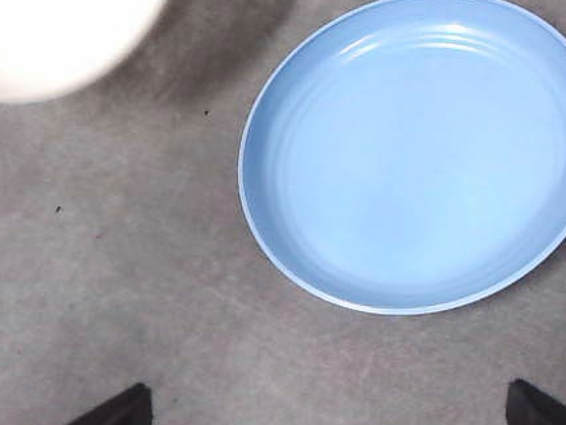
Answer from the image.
Input: For avoiding the blue plate at [422, 150], which lateral direction is correct for the gripper?
Output: Left.
Input: To back the gripper away from the white plate at [17, 21] along the image's horizontal axis, should it move left or right?
Output: Right.
Input: Advancing 14 inches: do the gripper fingertips stop short of the blue plate at [422, 150]? (Y/N)
Output: N.
